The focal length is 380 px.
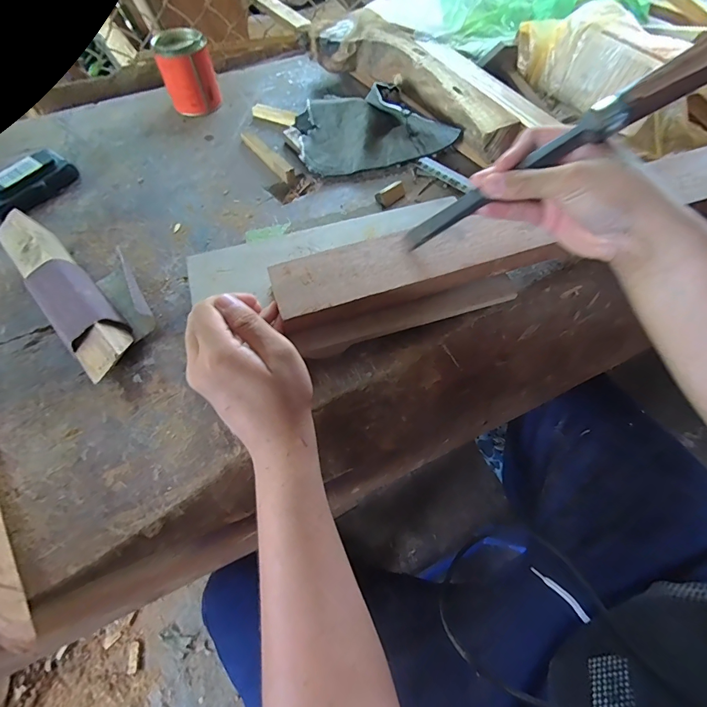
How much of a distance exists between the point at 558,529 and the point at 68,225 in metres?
0.655

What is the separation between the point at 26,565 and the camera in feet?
0.883

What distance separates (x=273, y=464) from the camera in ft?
0.887

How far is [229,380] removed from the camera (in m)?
0.258

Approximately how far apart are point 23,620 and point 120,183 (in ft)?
1.547

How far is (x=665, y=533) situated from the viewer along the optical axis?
1.220 ft

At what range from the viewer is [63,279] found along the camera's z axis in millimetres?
350

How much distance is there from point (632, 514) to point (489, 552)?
0.506 m

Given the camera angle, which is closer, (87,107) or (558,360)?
(558,360)

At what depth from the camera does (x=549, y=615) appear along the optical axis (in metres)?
0.361

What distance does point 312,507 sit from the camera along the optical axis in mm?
265

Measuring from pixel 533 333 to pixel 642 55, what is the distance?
0.361 m

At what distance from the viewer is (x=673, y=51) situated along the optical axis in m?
0.441

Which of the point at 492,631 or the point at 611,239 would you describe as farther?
the point at 492,631

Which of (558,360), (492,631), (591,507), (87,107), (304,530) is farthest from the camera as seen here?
(87,107)

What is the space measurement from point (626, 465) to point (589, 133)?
0.348 metres

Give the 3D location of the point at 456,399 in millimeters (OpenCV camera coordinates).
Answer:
(111, 50, 410)

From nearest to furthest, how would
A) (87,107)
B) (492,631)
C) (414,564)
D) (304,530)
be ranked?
(304,530) → (492,631) → (87,107) → (414,564)

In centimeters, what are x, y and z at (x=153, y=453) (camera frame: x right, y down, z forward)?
(-16.5, 8.3, 31.4)

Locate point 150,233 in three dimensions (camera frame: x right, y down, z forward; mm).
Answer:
(-236, -139, 440)

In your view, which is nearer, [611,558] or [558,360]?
[611,558]

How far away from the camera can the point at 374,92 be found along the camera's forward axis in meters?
0.498

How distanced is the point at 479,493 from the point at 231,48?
113.7 cm
